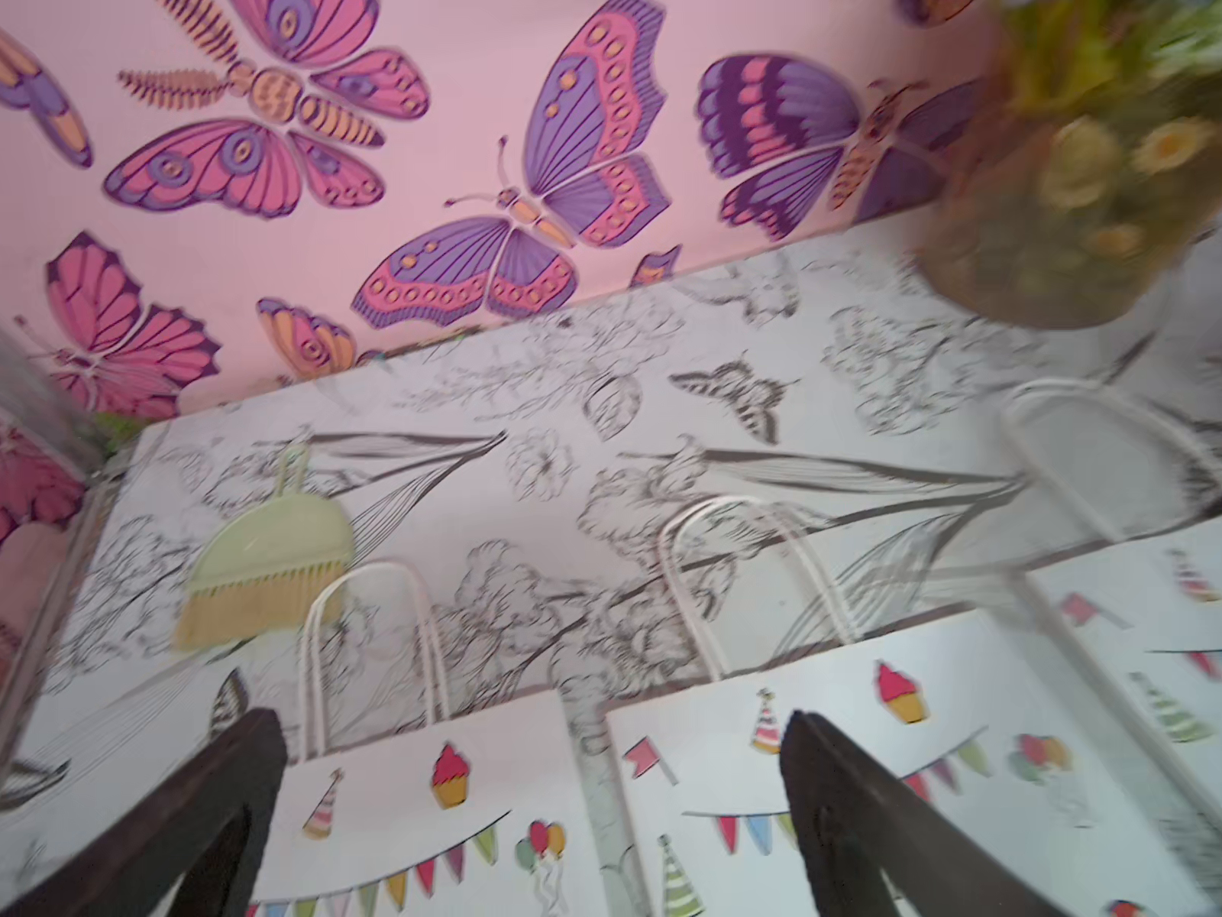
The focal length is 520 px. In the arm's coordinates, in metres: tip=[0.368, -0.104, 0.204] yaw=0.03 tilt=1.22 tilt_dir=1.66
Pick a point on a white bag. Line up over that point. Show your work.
White bag: at (435, 819)
Spot straight below the gripper: (605, 868)
Error right in the image: about -0.081 m
Error up in the image: about 0.018 m
Image right, in the arm's axes = (cos(yaw), sin(yaw)) = (cos(0.03), sin(0.03)) = (1.000, 0.030)
Image up, in the arm's axes = (-sin(yaw), cos(yaw)) = (-0.030, 1.000)
Move = error right * image right + error up * image up = -0.081 * (1.000, 0.030) + 0.018 * (-0.030, 1.000) = (-0.082, 0.016) m
New position = tip + move = (0.368, -0.104) + (-0.082, 0.016) = (0.286, -0.088) m
Length of the move = sqrt((-0.082)^2 + 0.016^2) = 0.084 m
Lined up to begin with (within 0.02 m)? 0.084 >= 0.02, so no
